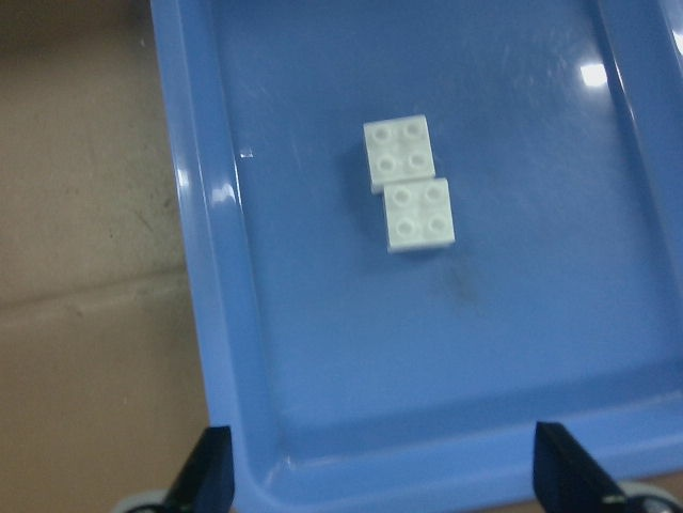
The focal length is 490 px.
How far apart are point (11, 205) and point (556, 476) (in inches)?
11.55

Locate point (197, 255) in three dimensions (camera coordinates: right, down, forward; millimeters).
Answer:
(-71, 1, 233)

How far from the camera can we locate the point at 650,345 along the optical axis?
0.25 m

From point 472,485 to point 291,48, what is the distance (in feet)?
0.80

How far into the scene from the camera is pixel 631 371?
24.9cm

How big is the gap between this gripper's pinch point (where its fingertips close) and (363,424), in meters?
0.10

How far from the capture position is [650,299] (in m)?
0.25

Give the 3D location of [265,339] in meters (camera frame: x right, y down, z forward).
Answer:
(-0.043, 0.045, 0.257)

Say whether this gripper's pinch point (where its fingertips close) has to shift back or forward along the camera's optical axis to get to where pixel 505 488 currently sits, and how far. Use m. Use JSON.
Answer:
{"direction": "forward", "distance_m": 0.059}

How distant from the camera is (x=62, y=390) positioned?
25.7 centimetres

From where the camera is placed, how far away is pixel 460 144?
0.27 m

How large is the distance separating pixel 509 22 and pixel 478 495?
24.6cm

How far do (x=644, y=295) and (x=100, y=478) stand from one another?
29.4 cm

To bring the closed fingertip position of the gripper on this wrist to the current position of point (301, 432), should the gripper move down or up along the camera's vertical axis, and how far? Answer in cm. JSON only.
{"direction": "down", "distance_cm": 3.1}

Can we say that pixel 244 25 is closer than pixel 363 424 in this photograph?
No

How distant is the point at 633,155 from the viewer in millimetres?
263

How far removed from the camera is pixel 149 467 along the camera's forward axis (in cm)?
25.1

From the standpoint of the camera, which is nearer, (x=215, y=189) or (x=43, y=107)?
(x=215, y=189)

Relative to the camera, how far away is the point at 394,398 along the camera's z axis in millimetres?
252

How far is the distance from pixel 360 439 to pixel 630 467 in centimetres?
12.3

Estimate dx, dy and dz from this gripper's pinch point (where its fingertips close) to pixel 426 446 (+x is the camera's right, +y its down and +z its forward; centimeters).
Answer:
(2.8, 3.6, 8.7)

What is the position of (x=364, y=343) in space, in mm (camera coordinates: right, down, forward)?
(9, 47, 255)

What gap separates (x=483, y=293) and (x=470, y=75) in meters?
0.12

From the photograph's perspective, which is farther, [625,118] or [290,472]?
[625,118]

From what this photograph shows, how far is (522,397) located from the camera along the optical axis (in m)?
0.25
